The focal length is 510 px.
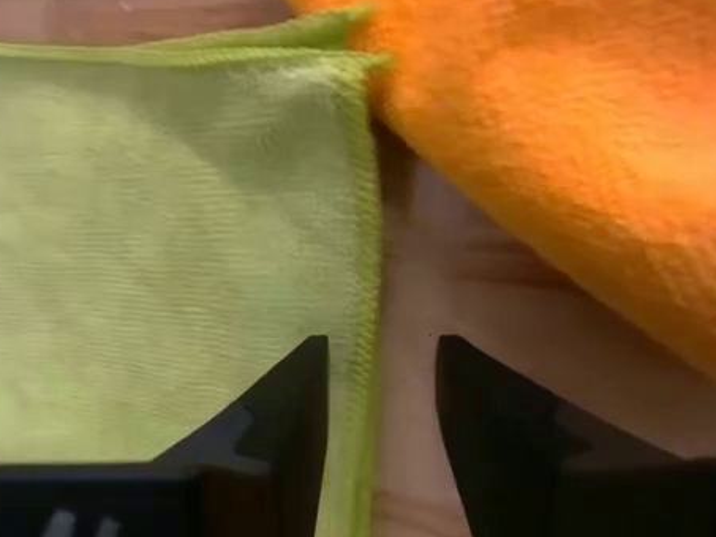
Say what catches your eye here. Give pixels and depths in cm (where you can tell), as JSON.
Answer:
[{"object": "hem", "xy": [370, 346], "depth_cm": 10.8}, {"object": "orange towel", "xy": [614, 158]}]

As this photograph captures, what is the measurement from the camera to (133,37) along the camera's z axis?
0.391ft

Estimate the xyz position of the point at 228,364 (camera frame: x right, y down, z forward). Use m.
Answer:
(-0.031, 0.023, 0.122)

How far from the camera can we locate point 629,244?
0.209ft

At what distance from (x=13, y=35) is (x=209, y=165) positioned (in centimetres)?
7.2

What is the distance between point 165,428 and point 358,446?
0.057 meters

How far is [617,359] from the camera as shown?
9.1cm

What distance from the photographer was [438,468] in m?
0.108

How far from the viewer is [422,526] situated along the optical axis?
0.113m

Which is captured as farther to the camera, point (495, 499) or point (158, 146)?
point (158, 146)

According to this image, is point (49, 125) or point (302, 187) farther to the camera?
point (49, 125)

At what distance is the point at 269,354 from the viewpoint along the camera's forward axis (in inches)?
4.61

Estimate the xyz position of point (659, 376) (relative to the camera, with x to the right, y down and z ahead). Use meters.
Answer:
(0.051, 0.018, 0.089)

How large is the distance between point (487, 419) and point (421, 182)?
0.045m

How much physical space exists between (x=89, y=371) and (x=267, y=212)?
76 mm

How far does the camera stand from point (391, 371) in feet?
0.354

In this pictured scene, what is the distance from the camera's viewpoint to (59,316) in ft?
0.468

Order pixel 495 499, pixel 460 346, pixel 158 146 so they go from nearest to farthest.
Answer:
pixel 495 499 → pixel 460 346 → pixel 158 146
